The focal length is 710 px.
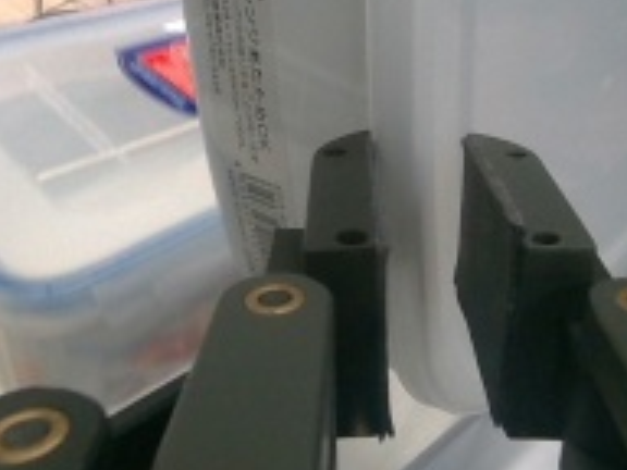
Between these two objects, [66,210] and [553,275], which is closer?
[553,275]

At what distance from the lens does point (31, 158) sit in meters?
0.20

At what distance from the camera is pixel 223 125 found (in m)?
0.17

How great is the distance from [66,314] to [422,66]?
0.345ft

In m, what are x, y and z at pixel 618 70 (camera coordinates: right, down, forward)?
(0.080, -0.043, 0.179)

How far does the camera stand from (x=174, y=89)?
23.1 centimetres

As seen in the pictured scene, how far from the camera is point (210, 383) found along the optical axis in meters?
0.06

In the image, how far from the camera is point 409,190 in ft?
0.39

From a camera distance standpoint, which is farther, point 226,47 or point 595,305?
point 226,47

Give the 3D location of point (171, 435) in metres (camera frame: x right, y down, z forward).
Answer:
(-0.011, 0.016, 0.058)

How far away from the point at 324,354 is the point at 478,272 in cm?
3.7

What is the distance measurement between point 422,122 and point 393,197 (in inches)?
0.56

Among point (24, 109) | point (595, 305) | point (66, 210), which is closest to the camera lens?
point (595, 305)

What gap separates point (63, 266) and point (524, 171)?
0.381 ft

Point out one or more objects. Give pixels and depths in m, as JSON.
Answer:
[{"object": "blue-edged lid", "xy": [31, 168], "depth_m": 0.197}, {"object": "printed label", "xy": [243, 66], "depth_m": 0.161}]

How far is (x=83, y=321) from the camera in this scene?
17.2cm

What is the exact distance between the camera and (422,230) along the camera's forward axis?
0.12 m

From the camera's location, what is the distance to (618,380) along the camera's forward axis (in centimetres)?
6.5
